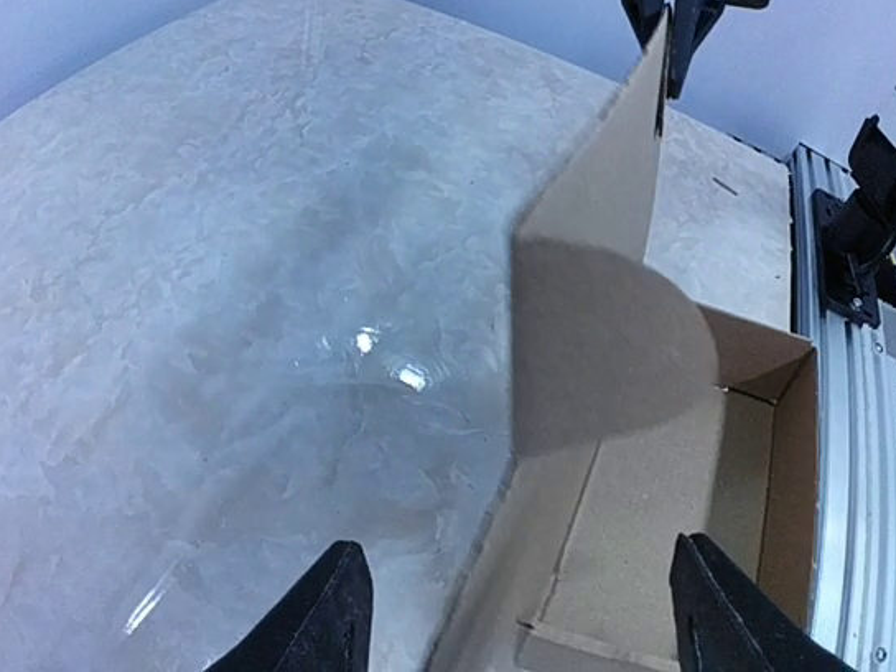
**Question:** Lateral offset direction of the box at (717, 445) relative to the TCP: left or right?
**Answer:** Pretty sure it's right.

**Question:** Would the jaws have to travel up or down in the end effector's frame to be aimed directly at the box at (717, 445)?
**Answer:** It's down.

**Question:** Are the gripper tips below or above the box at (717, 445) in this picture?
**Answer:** In the picture, the gripper tips are below the box at (717, 445).

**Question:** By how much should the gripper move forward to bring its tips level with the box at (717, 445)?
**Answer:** Approx. 18.8 cm.

